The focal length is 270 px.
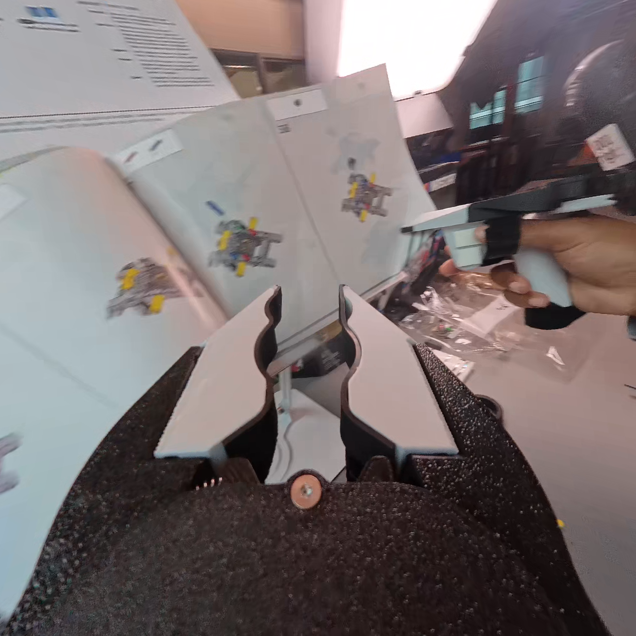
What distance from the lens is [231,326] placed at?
0.339 feet

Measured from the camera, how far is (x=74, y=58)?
21.4 centimetres

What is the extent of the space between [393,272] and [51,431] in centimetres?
30.9

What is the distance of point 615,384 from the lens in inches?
13.28

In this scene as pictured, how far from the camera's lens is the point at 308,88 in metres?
0.256

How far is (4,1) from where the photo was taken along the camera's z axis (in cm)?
20.4

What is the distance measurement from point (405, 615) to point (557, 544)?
0.032 m

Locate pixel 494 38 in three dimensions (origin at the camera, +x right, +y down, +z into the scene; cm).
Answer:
(23.7, -37.7, 36.6)

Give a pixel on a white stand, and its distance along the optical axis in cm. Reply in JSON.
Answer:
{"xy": [301, 435], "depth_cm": 35.8}

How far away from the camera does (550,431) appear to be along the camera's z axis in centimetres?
30.3

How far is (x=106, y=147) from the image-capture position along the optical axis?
207 mm

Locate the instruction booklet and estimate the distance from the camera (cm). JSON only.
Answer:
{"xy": [211, 191], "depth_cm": 22.1}

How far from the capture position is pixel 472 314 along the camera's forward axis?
1.561 ft

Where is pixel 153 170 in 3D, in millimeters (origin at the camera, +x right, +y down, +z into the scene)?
(-127, -114, 207)

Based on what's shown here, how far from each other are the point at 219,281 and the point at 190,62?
0.743ft

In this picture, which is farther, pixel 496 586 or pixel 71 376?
pixel 71 376

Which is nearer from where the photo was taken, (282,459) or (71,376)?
(71,376)

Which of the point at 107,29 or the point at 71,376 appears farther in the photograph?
the point at 107,29

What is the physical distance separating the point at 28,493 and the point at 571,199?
391 millimetres
